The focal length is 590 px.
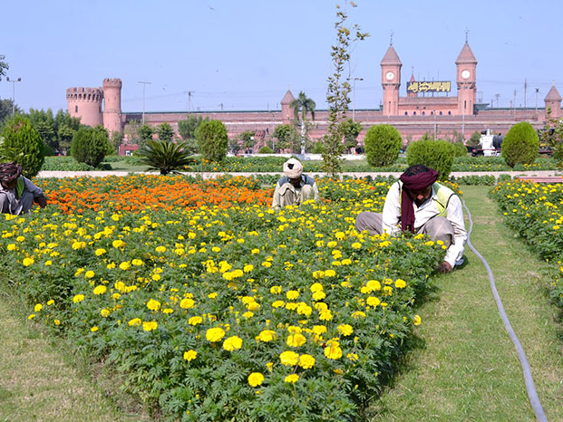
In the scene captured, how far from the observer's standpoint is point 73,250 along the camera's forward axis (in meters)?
4.00

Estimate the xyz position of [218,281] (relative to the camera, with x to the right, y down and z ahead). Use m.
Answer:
(-0.36, 0.40, 3.32)

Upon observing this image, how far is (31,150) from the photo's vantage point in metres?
12.4

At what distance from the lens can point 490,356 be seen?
323 centimetres

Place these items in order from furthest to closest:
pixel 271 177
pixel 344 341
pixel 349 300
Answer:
1. pixel 271 177
2. pixel 349 300
3. pixel 344 341

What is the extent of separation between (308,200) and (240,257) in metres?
2.09

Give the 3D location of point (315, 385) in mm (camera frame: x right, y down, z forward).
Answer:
(124, 629, 2128)

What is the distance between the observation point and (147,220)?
16.3ft

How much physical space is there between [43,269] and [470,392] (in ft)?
8.47

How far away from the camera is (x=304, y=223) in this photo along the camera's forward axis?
4.82 m

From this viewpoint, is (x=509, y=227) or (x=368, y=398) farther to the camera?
(x=509, y=227)

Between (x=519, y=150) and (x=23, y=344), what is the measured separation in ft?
51.0

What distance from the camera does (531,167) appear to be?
52.2 ft

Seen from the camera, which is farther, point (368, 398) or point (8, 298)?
point (8, 298)

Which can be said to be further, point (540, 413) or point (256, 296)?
point (256, 296)

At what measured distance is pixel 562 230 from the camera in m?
4.72

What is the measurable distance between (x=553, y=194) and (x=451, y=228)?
328 cm

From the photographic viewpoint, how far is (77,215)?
19.3 feet

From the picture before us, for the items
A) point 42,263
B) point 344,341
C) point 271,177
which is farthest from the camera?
point 271,177

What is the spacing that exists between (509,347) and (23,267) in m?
3.13

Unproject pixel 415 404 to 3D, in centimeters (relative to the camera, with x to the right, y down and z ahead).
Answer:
(61, 88, 269)

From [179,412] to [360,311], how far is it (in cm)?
96

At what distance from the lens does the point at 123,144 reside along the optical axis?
62617mm
